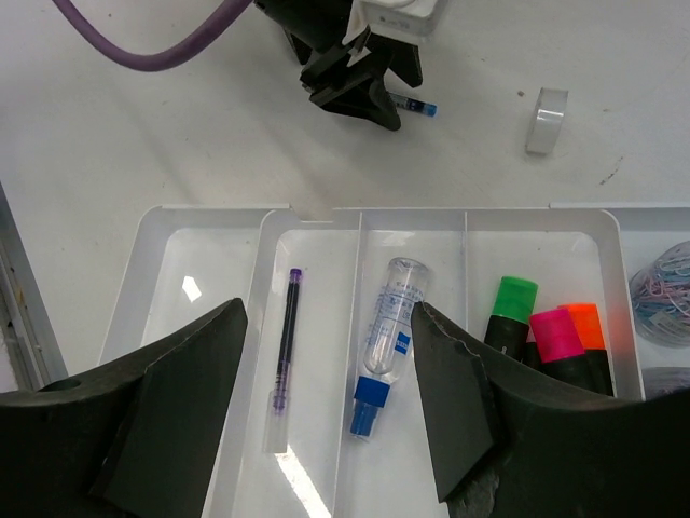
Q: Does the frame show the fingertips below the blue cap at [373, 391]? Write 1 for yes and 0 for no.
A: 0.
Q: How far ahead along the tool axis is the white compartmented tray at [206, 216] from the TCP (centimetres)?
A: 18.9 centimetres.
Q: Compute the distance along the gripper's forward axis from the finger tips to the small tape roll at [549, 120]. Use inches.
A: 8.4 inches.
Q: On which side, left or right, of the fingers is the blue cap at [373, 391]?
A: Right.
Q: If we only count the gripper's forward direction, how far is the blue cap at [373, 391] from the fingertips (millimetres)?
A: 34 millimetres.
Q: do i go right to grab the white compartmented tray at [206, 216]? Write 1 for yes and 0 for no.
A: 0
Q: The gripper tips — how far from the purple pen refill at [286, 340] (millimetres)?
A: 192 millimetres.
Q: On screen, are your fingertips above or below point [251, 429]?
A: Above.
